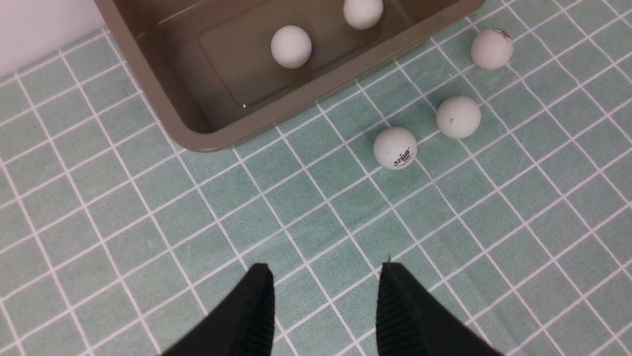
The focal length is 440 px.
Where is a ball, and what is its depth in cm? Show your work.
Position in the image: (396, 141)
Edges: (374, 148), (416, 148)
Apparent size = 416 - 374 = 42 px
Real size ~ 3.8 cm
Depth = focal length * real size / apparent size = 440 * 3.8 / 42 = 39.8 cm
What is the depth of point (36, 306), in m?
0.390
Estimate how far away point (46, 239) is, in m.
0.408
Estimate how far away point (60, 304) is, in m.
0.391
